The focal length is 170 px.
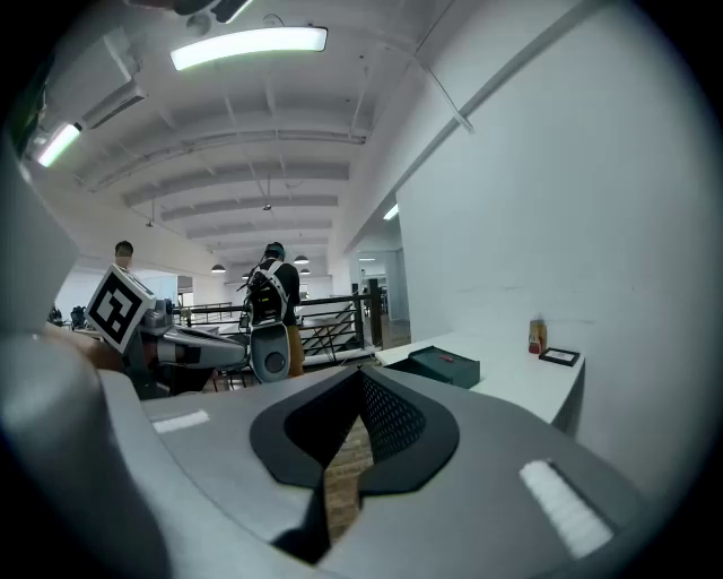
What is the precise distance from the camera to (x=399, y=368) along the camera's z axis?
641 mm

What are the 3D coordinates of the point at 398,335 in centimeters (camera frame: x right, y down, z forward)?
(79.5, 114.0, 372.3)

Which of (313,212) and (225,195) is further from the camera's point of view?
(313,212)

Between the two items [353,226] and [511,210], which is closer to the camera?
[511,210]

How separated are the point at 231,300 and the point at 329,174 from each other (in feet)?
18.308

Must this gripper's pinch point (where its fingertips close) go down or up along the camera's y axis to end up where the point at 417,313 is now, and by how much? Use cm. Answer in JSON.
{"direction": "down", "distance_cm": 21.4}

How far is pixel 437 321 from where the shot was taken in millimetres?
1253

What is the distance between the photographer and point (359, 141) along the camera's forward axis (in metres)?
2.138

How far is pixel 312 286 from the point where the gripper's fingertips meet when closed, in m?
5.736

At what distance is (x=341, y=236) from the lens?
13.869 ft

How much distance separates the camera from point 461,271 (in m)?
1.009

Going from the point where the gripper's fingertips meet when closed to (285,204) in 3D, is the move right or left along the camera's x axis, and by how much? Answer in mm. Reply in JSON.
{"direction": "left", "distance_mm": 1937}

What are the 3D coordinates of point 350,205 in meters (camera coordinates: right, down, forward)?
(-0.241, -1.565, 3.167)

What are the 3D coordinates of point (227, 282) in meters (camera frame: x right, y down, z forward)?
(-4.952, -0.099, 5.285)

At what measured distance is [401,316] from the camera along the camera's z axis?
516.0 centimetres

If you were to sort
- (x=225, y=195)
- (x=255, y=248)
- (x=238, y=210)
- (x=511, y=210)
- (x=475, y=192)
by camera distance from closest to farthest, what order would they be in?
(x=511, y=210), (x=475, y=192), (x=225, y=195), (x=238, y=210), (x=255, y=248)

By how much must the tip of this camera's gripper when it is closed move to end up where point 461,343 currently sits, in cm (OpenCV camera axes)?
(56.4, 27.8, 75.4)

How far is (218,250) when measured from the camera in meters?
4.820

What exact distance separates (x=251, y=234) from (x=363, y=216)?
435.3 centimetres

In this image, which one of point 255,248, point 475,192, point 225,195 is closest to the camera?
point 475,192

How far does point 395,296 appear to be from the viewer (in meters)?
5.208

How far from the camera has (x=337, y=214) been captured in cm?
454.0

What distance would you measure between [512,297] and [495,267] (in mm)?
184

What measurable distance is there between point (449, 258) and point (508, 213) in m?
0.495

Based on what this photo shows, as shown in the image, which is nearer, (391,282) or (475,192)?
(475,192)

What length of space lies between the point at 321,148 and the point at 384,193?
1.776 meters

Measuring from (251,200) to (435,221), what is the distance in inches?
171.34
